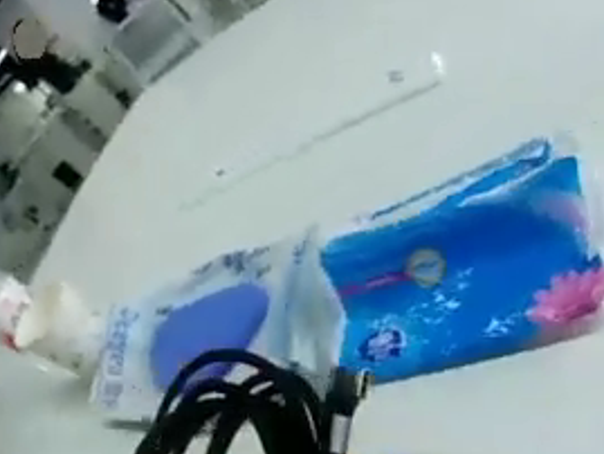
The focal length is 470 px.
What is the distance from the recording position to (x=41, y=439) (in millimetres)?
388

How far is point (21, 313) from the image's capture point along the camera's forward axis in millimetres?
360

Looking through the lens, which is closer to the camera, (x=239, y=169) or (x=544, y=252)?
(x=544, y=252)

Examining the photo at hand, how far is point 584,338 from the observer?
0.163 metres

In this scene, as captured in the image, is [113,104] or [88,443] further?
[113,104]

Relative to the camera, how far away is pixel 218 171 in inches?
19.01

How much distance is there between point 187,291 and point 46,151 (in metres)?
4.618

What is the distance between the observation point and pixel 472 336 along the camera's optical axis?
18.9 centimetres

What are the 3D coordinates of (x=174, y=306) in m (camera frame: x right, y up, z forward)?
(-0.099, -0.061, 0.353)

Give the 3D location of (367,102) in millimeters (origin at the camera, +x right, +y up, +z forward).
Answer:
(54, 104, 385)

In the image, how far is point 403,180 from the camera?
296mm

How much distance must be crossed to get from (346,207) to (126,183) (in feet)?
1.583

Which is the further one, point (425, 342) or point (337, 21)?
point (337, 21)

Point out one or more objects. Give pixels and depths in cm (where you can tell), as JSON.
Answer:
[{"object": "long white strip", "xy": [313, 131], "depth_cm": 41.0}, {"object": "coiled black cable", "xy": [223, 425]}, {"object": "blue lid", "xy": [212, 331], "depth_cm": 30.1}, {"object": "blue tissue pack", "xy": [459, 268], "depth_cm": 21.2}]

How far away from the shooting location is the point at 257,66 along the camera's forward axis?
0.644m

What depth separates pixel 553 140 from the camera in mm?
236

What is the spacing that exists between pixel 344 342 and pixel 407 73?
247mm

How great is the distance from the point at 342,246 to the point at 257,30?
0.668 meters
